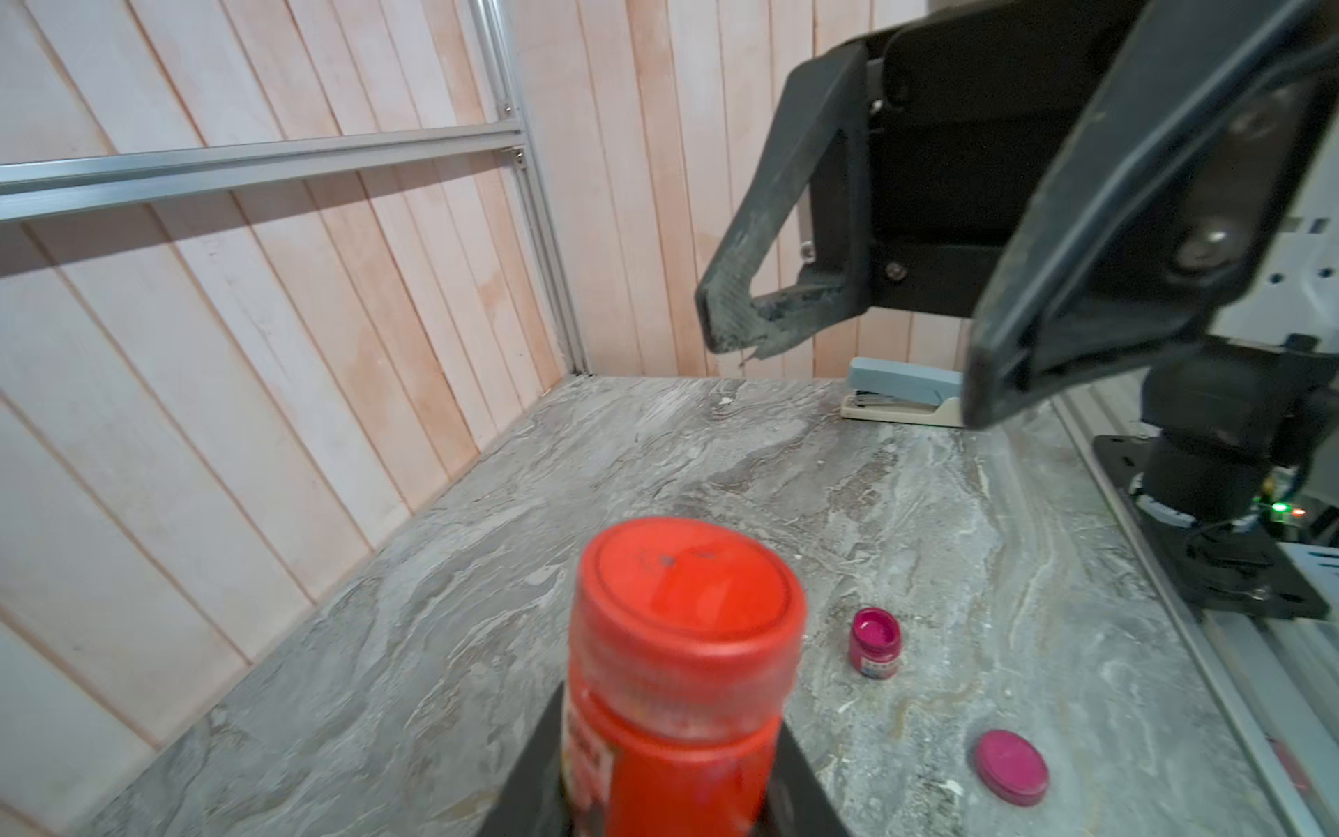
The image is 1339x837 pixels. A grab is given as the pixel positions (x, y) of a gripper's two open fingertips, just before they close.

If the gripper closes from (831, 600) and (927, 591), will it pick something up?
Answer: No

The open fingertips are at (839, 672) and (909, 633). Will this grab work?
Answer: Yes

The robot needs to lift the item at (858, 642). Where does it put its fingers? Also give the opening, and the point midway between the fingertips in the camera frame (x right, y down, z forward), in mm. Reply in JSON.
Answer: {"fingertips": [[833, 641], [916, 664]], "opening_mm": 53, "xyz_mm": [151, 147, 328]}

